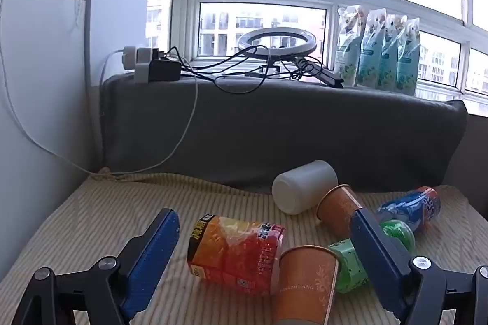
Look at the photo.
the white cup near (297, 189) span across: 2.7 inches
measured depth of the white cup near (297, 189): 14.9 inches
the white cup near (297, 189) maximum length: 4.5 inches
